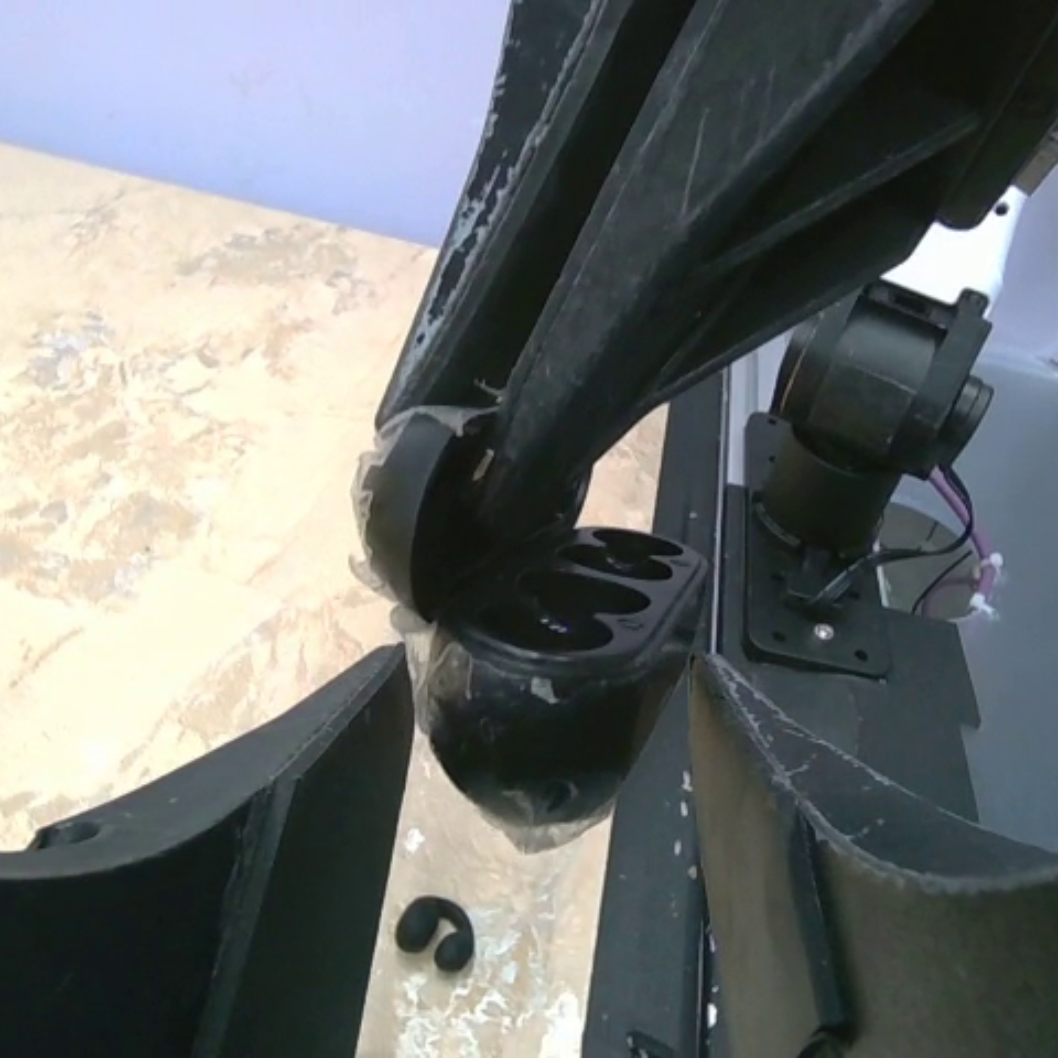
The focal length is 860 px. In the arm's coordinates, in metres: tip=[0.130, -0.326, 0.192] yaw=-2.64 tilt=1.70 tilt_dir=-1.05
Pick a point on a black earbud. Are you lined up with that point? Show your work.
Black earbud: at (417, 924)
Going straight down, the gripper lands at: (548, 677)
Offset right in the image ≈ -0.024 m
Offset up in the image ≈ 0.035 m, after correcting for the viewing angle (in raw pixels, the point is below the landing spot)
Image right, in the arm's axes = (cos(yaw), sin(yaw)) = (cos(-2.64), sin(-2.64)) = (-0.877, -0.481)
Image up, in the arm's axes = (-sin(yaw), cos(yaw)) = (0.481, -0.877)
Move = offset right × image right + offset up × image up = -0.024 × (-0.877, -0.481) + 0.035 × (0.481, -0.877) = (0.038, -0.019) m
New position = tip + move = (0.130, -0.326) + (0.038, -0.019) = (0.168, -0.345) m
Distance to move = √(0.038² + (-0.019)²) = 0.042 m
Lined up (within 0.02 m)? 0.042 ≥ 0.02, so no
